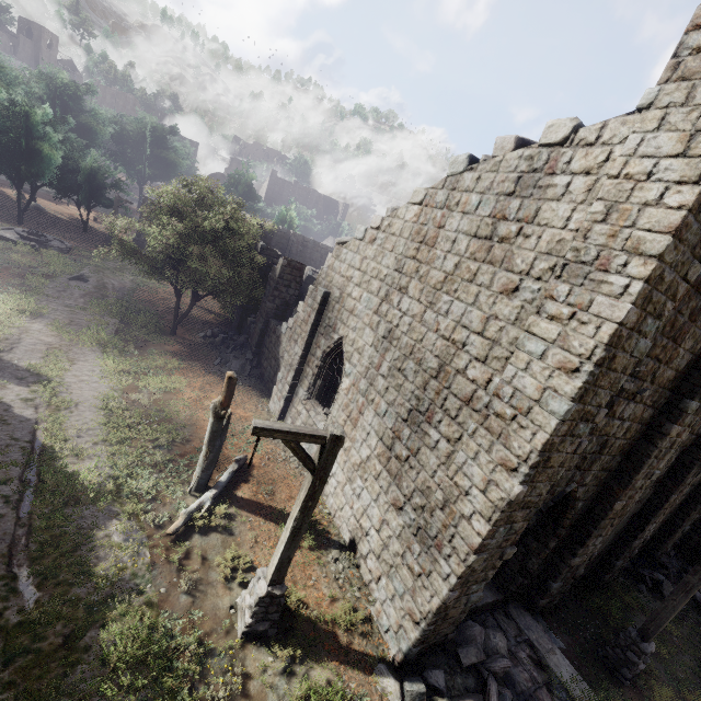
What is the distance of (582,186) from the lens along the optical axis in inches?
242

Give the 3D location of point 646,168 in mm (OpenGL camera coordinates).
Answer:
(4342, 2673, -5137)

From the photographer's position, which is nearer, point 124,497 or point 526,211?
point 526,211

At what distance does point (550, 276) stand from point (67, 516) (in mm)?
11352

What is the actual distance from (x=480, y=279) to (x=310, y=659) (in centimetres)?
857

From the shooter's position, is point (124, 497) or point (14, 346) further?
point (14, 346)

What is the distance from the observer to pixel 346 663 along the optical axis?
715 centimetres

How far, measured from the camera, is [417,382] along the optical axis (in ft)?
29.1

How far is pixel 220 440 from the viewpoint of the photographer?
9609 mm

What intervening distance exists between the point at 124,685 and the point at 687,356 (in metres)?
12.5

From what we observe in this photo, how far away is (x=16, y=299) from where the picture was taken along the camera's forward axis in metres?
16.6

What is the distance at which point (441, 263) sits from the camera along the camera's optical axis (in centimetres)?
882

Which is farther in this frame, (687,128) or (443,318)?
(443,318)

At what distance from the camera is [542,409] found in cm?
589

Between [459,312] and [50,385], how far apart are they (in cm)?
1322

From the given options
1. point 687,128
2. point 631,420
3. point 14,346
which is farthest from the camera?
point 14,346

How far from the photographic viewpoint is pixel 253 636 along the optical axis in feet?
22.8

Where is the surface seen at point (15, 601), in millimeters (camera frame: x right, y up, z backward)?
(-5922, -4449, -6203)

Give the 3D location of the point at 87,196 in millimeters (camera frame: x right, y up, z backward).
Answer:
(-23874, 13947, -31766)

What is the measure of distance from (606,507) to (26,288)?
26.0 meters

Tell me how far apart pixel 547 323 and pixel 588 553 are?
7968 mm

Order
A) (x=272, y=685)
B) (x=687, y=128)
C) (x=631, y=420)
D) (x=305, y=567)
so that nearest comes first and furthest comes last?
(x=687, y=128) < (x=272, y=685) < (x=631, y=420) < (x=305, y=567)

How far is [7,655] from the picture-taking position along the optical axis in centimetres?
554
